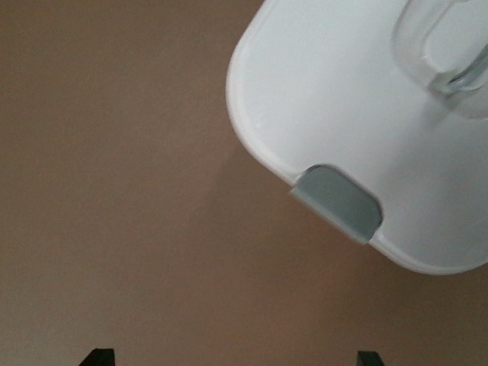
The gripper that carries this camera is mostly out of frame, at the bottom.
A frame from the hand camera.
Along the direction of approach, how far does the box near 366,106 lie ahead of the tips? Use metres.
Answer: 0.108m
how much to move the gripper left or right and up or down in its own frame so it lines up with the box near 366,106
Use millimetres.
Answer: right by 76mm; up by 117mm
